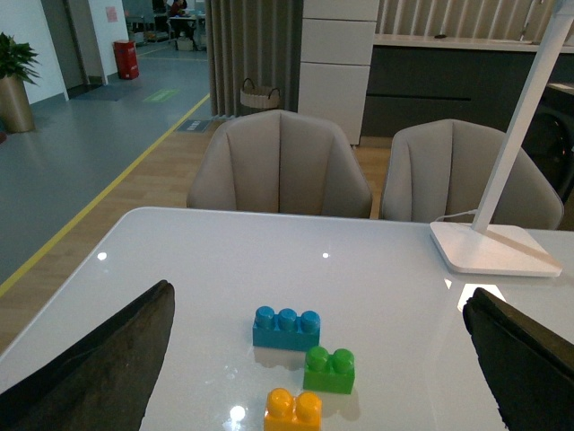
### Find the distance between the spot at pixel <88, 345> and the camera. Give it in cm.
The depth is 7.2 cm.

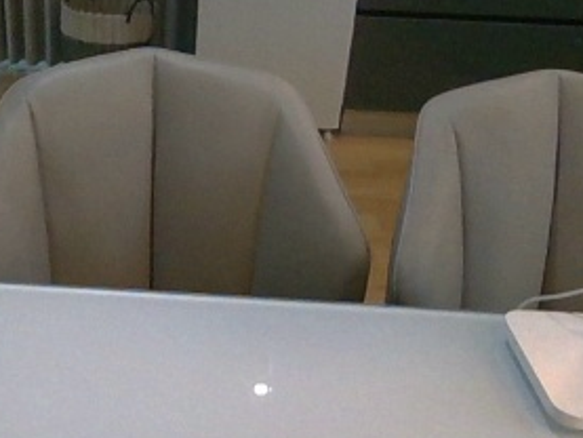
### Find the distance between the spot at pixel <461, 304> and the camera. Give it in cm.
The depth is 96.1 cm.

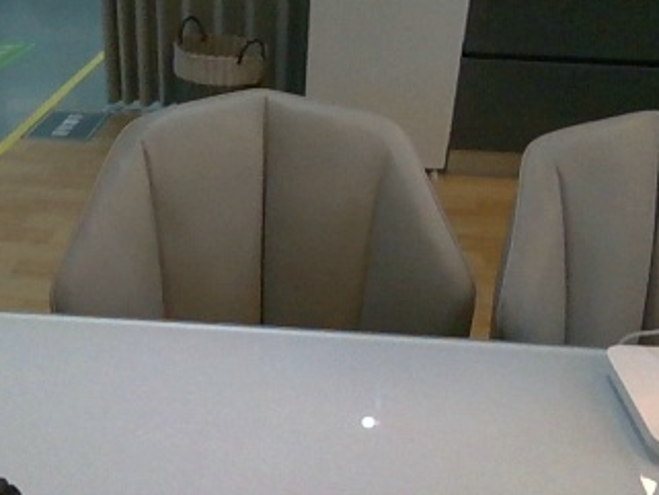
### Find the distance between the spot at pixel <89, 325> and the camera. Give it in cm.
The depth is 84.5 cm.

